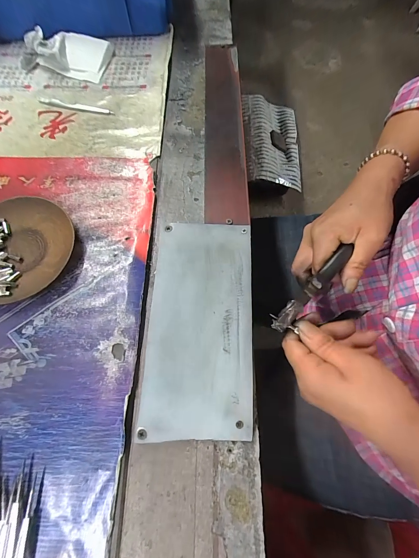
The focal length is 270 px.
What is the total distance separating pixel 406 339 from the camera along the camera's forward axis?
233 mm

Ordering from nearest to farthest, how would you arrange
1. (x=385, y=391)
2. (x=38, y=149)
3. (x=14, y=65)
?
(x=385, y=391)
(x=38, y=149)
(x=14, y=65)

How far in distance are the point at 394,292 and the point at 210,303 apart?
0.172 metres

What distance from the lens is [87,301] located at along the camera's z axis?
0.852 ft

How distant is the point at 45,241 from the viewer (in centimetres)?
27.9

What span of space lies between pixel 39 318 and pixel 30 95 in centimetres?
32.1

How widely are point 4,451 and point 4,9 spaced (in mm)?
555

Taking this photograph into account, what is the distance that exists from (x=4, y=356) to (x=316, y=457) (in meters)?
0.345

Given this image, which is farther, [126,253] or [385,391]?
[126,253]

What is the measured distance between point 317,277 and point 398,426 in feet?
0.433

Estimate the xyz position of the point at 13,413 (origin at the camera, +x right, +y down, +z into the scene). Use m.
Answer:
(-0.164, 0.113, 0.225)

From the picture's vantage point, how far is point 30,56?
379 millimetres

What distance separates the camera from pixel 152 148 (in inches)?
13.01

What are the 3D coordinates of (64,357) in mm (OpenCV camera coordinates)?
(-130, 71, 241)

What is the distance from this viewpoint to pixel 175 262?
0.883ft

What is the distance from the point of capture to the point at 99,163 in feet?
1.058

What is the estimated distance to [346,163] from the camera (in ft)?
3.770

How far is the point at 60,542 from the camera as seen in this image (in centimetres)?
19.3

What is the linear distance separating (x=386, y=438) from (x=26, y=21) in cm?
65.5

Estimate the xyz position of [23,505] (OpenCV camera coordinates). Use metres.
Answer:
(-0.136, 0.167, 0.197)

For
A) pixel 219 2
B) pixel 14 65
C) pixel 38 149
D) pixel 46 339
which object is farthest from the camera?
pixel 219 2

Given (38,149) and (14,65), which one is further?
(14,65)

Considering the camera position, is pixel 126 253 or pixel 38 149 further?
pixel 38 149
